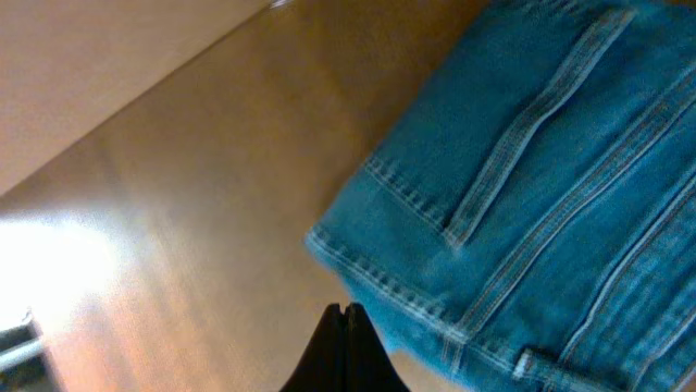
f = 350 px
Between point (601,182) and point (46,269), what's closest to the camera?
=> point (601,182)
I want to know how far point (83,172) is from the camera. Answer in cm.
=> 33.0 centimeters
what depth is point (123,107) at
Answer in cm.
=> 31.6 centimeters
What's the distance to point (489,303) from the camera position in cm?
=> 19.8 centimeters
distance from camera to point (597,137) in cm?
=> 18.2 centimeters
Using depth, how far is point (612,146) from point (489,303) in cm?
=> 10.4 centimeters
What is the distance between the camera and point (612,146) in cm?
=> 18.0 centimeters
